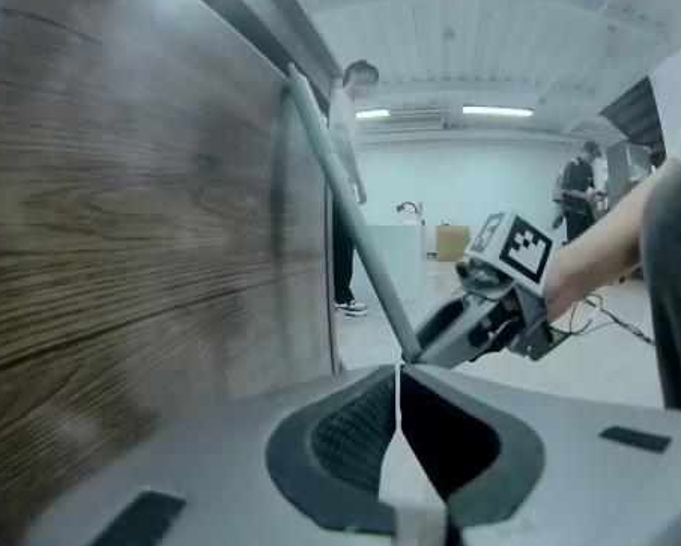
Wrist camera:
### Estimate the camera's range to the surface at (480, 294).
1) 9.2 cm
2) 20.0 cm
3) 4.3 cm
2

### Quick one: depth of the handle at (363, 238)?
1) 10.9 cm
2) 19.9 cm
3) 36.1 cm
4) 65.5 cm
2

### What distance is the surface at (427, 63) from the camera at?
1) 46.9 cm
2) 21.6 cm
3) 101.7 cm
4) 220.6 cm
4

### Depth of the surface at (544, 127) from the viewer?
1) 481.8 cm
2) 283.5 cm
2

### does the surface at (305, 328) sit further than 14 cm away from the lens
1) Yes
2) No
1

